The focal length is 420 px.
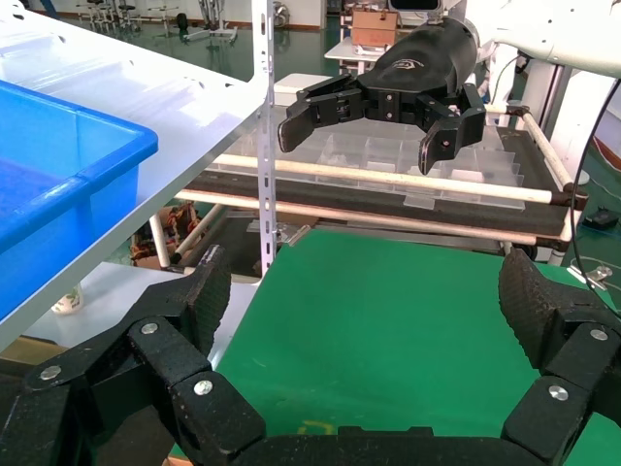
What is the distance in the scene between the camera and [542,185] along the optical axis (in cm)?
97.6

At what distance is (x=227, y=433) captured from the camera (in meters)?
0.077

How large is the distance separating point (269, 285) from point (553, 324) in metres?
0.609

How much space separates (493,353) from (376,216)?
0.468 m

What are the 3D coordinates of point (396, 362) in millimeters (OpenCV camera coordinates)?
(120, 180, 576)

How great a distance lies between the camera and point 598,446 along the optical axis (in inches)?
18.33

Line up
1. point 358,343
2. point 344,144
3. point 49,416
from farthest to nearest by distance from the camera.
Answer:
1. point 344,144
2. point 358,343
3. point 49,416

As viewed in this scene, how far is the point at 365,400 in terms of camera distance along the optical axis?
0.528 m

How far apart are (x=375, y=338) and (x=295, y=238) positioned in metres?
0.281

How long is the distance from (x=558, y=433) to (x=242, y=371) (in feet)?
1.744

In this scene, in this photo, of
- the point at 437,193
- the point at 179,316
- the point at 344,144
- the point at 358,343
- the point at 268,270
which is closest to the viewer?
the point at 179,316

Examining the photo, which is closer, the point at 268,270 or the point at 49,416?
the point at 49,416

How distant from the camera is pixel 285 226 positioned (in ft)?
3.368

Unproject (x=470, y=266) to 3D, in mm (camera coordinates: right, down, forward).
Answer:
(292, 61, 748)

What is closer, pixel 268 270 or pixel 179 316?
pixel 179 316

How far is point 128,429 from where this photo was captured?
0.549 meters

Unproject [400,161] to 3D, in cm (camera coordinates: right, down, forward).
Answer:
(23.6, -18.6, 108.8)

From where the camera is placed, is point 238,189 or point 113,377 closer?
point 113,377

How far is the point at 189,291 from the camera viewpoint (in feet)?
0.411

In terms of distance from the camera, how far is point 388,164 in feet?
3.516

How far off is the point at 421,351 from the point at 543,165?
75.6cm

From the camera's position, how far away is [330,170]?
965mm

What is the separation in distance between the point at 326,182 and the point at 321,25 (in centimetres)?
469.5
